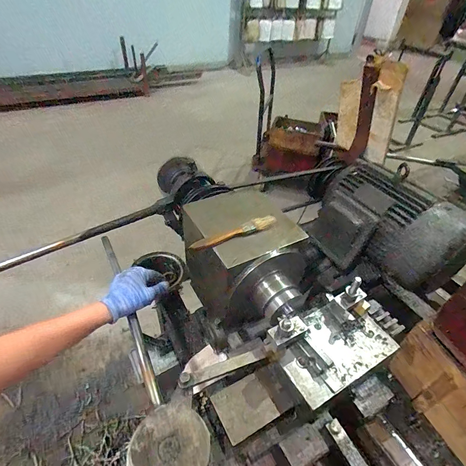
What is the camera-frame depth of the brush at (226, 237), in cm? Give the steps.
Edges: (188, 248), (276, 218)
Actual size parallel to the image plane ≈ 14.7 cm
Size in the image = √((276 − 188)² + (248 − 218)²) = 93 px
Focal length ≈ 300 px
Depth = focal length × actual size ÷ size in the image = 300 × 14.7 ÷ 93 = 47.4 cm
